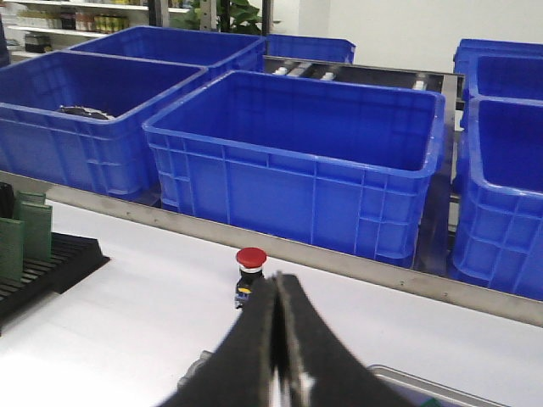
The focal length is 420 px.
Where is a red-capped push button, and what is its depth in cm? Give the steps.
Position in the image: (251, 258)
Edge pixels: (236, 259), (265, 259)
Size in the image = 265 - 236 = 29 px
Real size: about 3.6 cm
Distance = focal length * real size / size in the image = 420 * 3.6 / 29 = 52.1 cm
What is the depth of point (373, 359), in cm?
46.9
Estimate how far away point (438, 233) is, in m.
0.64
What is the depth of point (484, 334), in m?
0.51
